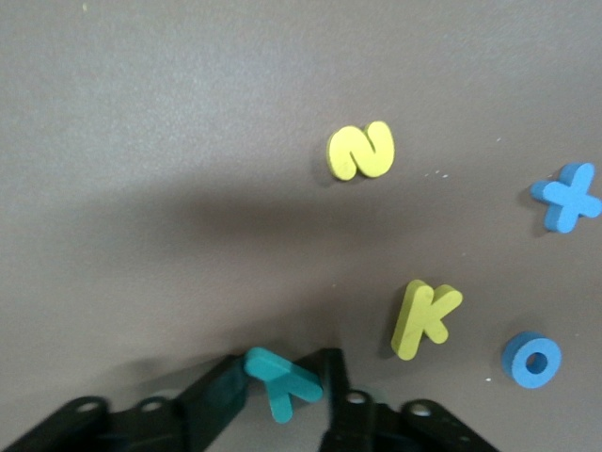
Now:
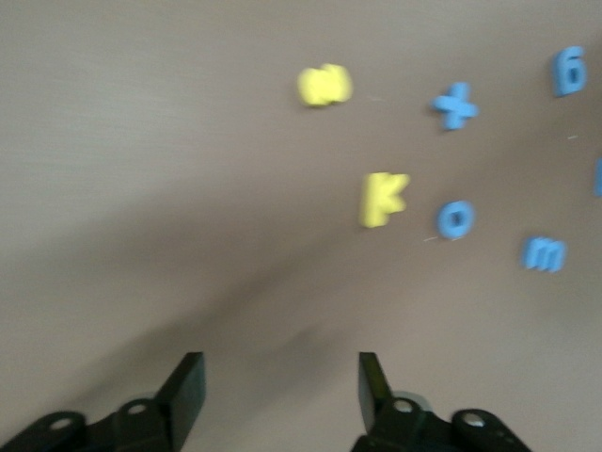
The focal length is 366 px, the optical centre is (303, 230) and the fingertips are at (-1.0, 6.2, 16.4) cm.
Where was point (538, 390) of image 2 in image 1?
out of view
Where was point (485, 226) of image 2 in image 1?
[573, 381]
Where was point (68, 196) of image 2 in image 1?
out of view
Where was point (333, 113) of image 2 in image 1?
[369, 189]
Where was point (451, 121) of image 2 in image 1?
[556, 220]
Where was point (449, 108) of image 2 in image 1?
[555, 201]
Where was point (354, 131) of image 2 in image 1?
[397, 217]
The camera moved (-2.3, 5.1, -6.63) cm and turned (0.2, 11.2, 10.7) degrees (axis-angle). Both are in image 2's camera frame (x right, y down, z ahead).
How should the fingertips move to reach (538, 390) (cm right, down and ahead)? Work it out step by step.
Same point in image 1: out of view, so can't triangulate
Depth by eye ≈ 30.8 cm
Right of the camera ≈ 20.0 cm
Down from the camera ≈ 13.7 cm
From the fingertips = (right, down, depth) - fingertips = (20.0, 13.7, 30.8) - (-1.0, 6.2, 16.4) = (21.0, 7.5, 14.4) cm
Between the fingers? no
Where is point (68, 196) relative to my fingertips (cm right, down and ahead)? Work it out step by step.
Same point in image 1: out of view, so can't triangulate
Depth by eye ≈ 17.0 cm
Right of the camera ≈ -11.1 cm
Down from the camera ≈ -1.6 cm
From the fingertips = (right, down, depth) - fingertips = (-11.1, -1.6, 17.0) - (-1.0, 6.2, 16.4) = (-10.1, -7.8, 0.6) cm
Between the fingers? no
